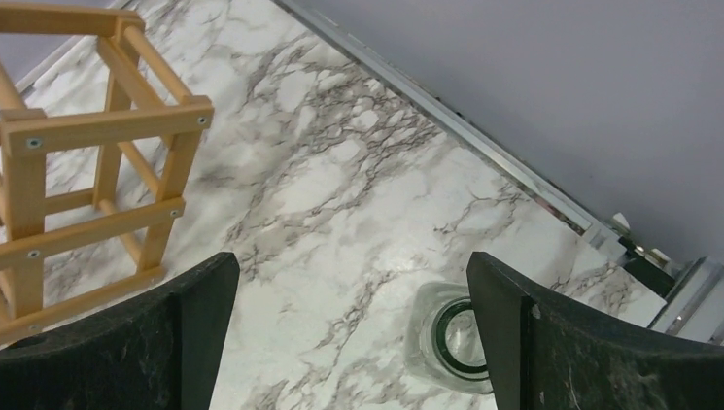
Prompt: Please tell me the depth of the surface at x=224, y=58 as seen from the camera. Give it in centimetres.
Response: 52.2

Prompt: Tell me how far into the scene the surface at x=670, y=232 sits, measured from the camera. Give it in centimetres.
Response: 38.6

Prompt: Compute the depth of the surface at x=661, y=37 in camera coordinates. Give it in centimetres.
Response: 24.8

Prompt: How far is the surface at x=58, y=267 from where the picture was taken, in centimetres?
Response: 46.9

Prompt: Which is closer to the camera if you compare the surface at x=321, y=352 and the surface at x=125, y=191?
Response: surface at x=321, y=352

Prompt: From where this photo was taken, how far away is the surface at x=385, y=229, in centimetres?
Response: 43.0

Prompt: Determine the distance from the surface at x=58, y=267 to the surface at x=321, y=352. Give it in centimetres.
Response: 31.4

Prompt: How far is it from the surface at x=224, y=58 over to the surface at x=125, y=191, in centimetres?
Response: 19.8

